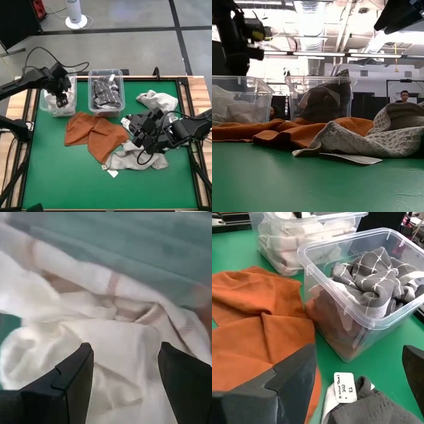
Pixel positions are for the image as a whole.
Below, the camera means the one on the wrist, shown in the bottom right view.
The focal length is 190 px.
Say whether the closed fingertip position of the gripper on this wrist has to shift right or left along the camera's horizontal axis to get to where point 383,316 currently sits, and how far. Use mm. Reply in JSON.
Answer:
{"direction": "right", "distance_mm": 62}

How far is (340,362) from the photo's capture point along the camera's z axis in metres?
0.353

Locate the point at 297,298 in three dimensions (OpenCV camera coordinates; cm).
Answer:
(-4.0, -4.0, 39.4)

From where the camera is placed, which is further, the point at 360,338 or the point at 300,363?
the point at 360,338

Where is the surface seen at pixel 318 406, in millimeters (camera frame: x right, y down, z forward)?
(1, 137, 294)

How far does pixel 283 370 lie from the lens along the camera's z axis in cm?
7.3

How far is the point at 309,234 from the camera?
0.412 metres

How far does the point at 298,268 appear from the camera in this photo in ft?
1.560

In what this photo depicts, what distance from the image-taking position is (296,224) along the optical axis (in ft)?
1.207

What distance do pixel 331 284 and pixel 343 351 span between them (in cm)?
13.0

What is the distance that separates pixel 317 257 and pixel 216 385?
0.245 meters

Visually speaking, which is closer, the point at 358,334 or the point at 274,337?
the point at 358,334

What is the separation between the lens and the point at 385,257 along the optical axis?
14.35 inches

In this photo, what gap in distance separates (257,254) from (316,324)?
10.92 inches

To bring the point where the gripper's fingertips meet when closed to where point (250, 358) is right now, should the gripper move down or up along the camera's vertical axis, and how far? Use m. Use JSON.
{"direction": "down", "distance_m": 0.046}

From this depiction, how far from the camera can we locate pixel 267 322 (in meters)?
0.349

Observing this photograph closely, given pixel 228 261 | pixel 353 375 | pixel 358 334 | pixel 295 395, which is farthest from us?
pixel 228 261

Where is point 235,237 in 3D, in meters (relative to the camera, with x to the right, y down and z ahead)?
(-0.224, -0.222, 0.551)

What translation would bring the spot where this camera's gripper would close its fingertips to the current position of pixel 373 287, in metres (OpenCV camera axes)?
(0.047, -0.059, 0.134)

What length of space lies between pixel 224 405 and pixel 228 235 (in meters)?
0.610

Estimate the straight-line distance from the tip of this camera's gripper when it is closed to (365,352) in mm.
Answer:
282

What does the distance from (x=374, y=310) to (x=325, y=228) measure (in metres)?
0.274

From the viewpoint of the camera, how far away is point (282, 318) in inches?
14.09

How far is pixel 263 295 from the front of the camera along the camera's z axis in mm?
394

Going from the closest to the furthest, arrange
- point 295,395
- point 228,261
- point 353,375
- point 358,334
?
1. point 295,395
2. point 358,334
3. point 353,375
4. point 228,261

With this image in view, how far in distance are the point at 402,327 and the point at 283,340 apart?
27.2 cm

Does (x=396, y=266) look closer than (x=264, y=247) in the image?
Yes
